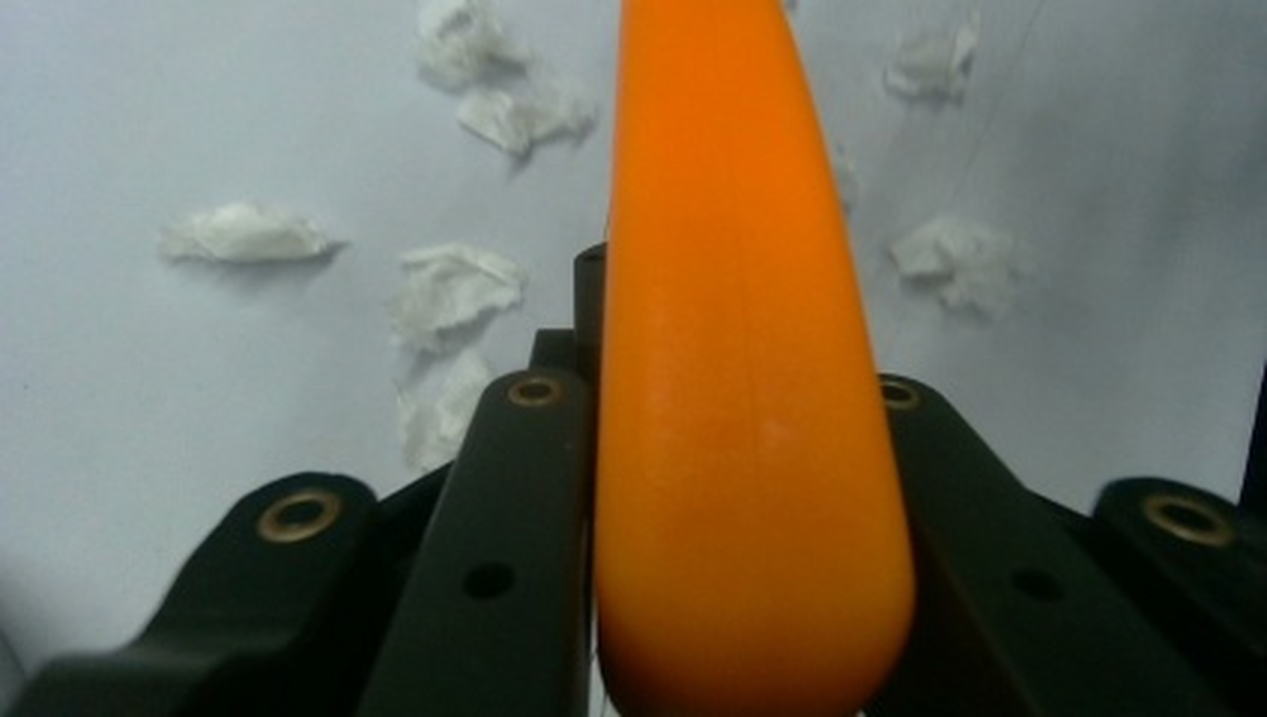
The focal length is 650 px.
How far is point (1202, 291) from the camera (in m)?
0.218
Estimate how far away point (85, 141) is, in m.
0.246
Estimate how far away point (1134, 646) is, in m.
0.050
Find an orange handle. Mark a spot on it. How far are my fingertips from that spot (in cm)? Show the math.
Where the fingertips would meet: at (662, 330), depth ≈ 10.8 cm
Orange handle: at (754, 584), depth ≈ 6.1 cm
Forward = object depth - fingertip depth = 6.1 - 10.8 = -4.7 cm
Right of the fingertips ≈ 0.7 cm
Down from the fingertips ≈ 2.6 cm
Distance = √(forward² + right² + down²) = √((-4.7)² + 0.7² + 2.6²) = 5.4 cm
